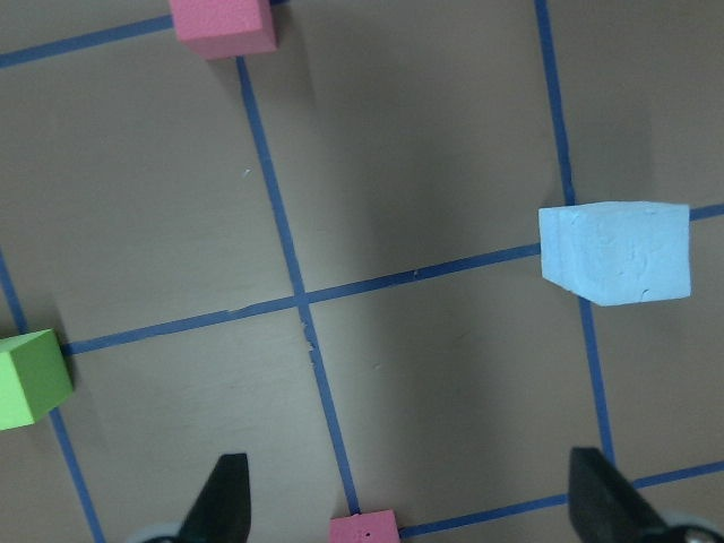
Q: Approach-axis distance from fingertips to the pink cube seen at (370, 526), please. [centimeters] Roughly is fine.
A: About 29 centimeters.
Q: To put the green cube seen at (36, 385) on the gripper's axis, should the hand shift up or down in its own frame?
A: Down.
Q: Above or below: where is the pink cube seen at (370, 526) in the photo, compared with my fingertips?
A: The pink cube seen at (370, 526) appears below the fingertips in the photo.
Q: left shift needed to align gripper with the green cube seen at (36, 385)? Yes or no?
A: yes
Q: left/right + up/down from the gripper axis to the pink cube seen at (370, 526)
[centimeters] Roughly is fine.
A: Left 1 centimeter, then down 20 centimeters.
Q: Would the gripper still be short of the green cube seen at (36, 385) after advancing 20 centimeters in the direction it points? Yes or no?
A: yes
